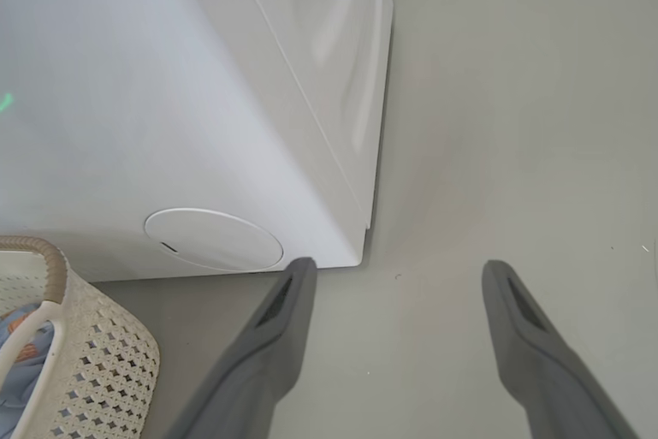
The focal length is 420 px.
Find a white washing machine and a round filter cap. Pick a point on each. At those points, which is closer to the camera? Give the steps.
White washing machine: at (95, 109), depth ≈ 22.2 cm
Round filter cap: at (215, 240), depth ≈ 33.8 cm
Comparison: 22.2 < 33.8
Answer: white washing machine
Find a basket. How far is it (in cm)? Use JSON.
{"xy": [95, 375], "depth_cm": 30.4}
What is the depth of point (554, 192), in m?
0.38
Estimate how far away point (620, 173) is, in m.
0.38
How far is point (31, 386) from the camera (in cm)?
28.7
